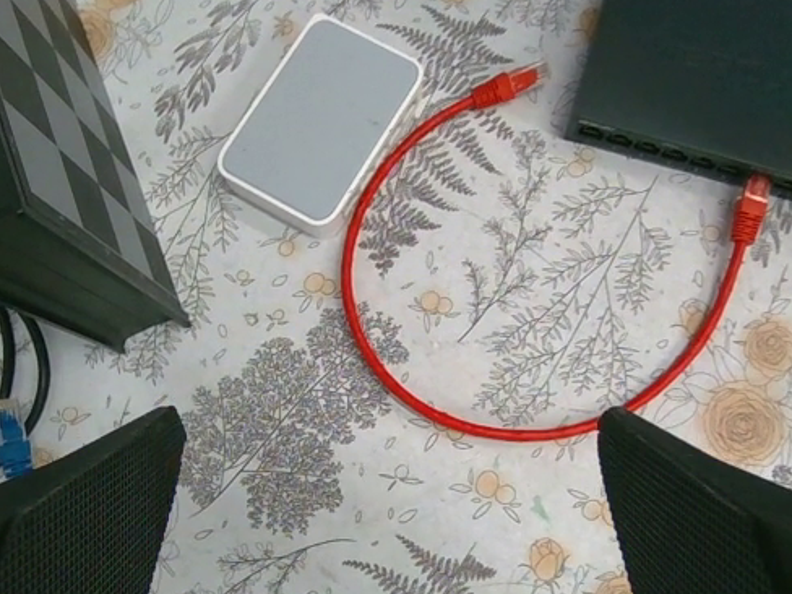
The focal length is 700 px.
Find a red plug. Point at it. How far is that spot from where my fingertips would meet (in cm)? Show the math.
Where the fingertips would meet: pixel (392, 415), depth: about 14.9 cm
Red plug: pixel (512, 83), depth: about 36.7 cm
Forward = object depth - fingertip depth = 36.7 - 14.9 = 21.8 cm
Right of the fingertips: about 6.0 cm
Down from the fingertips: about -14.7 cm
Straight-line distance = sqrt(forward^2 + right^2 + down^2) = sqrt(21.8^2 + 6.0^2 + (-14.7)^2) = 27.0 cm
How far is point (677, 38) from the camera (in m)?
0.355
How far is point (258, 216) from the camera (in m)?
0.367
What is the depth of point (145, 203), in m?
0.368
